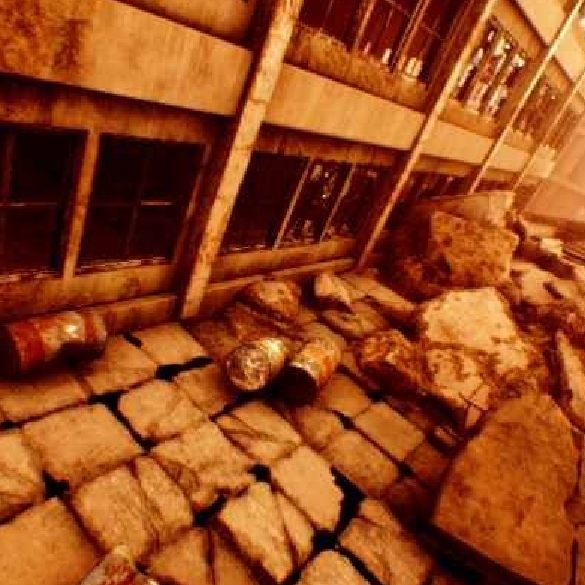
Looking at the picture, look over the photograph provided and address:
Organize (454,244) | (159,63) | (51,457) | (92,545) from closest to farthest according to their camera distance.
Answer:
(92,545)
(51,457)
(159,63)
(454,244)

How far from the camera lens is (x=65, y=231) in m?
4.65

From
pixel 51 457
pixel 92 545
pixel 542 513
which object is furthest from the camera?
pixel 542 513

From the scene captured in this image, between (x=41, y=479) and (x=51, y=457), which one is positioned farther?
(x=51, y=457)

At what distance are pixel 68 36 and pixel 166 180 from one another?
6.84 m

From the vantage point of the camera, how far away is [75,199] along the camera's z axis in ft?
14.8

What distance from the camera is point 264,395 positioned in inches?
240

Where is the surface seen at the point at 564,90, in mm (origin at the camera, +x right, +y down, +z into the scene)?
(8765, -6538, 16356)

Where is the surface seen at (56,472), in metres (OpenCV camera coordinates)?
(-2.00, 1.52, 3.88)

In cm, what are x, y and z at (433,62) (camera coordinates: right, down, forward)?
(242, -402, 865)

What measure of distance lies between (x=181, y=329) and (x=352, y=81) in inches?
167

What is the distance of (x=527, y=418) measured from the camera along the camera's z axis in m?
5.43

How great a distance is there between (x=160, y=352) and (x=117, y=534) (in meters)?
2.49

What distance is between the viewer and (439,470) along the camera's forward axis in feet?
20.0

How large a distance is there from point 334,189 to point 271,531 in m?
5.86

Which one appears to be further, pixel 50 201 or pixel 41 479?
pixel 50 201

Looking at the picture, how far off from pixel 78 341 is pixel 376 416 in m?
3.89

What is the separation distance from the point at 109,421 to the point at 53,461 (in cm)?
69

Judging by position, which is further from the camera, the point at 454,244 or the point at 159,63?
the point at 454,244

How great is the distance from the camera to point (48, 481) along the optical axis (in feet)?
12.4

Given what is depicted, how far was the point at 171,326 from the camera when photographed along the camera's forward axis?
6306mm

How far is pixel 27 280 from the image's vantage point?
459cm

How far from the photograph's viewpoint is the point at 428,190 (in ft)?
42.8
